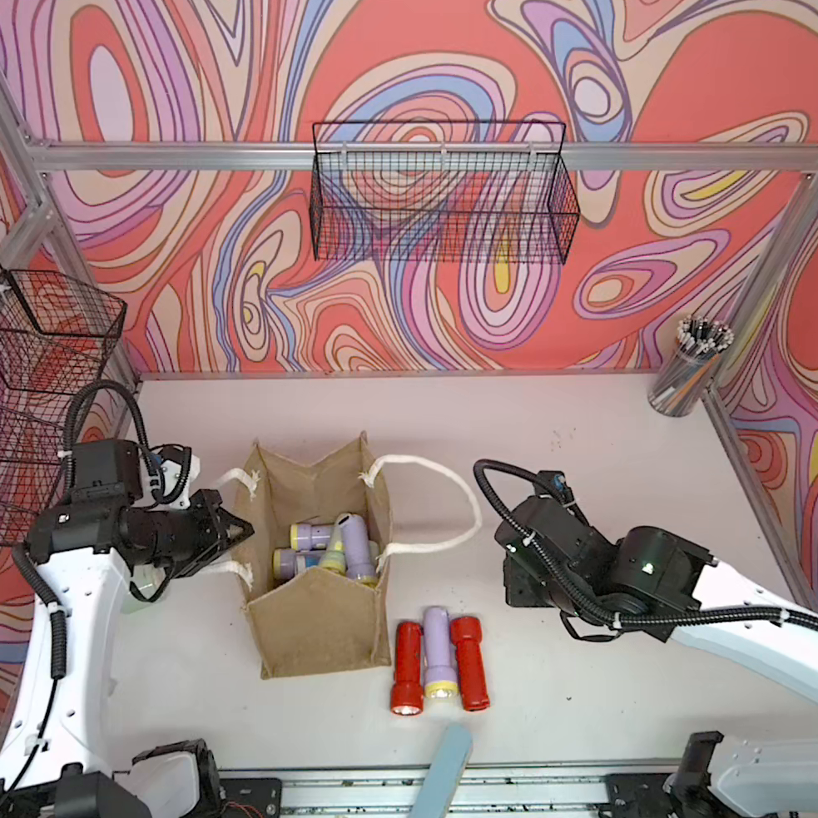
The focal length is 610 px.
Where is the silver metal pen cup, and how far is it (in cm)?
(676, 389), 111.5 cm
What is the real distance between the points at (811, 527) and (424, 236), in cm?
78.6
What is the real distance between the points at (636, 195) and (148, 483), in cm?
85.6
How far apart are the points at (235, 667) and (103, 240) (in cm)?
72.0
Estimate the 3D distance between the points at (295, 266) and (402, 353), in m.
0.283
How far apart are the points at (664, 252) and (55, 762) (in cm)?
108.2
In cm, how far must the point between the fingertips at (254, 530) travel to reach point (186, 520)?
11.4
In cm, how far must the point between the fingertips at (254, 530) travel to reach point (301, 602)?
11.6
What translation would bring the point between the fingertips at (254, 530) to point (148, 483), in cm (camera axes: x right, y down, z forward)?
-10.4, -6.5, -7.1
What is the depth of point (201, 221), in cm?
101.0
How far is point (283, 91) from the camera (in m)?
0.864
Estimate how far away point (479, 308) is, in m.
1.158
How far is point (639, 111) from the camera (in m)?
0.891
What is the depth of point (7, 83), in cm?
83.3
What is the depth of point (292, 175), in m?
0.957
